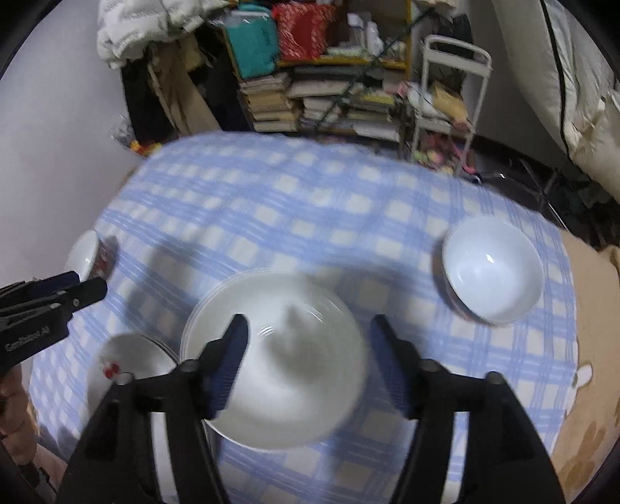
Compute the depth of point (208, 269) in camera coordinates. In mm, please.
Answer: 252 mm
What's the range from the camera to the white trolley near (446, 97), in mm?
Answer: 503 mm
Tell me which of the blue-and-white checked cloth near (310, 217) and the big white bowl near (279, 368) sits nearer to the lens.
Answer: The big white bowl
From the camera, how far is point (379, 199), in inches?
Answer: 10.9 in
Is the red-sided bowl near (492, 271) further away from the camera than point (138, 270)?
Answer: No
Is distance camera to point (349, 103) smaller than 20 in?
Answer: No
